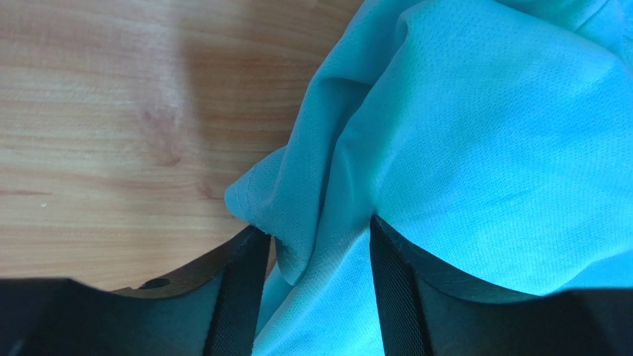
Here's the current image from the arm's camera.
the surface at (11, 160) depth from viewpoint: 0.113 m
the surface at (123, 107) depth from viewpoint: 0.110 m
the surface at (330, 320) depth from viewpoint: 0.150 m
the surface at (59, 311) depth from viewpoint: 0.033 m
the surface at (566, 319) depth from viewpoint: 0.034 m
the surface at (156, 210) depth from viewpoint: 0.137 m
viewer distance to the surface at (293, 45): 0.109 m
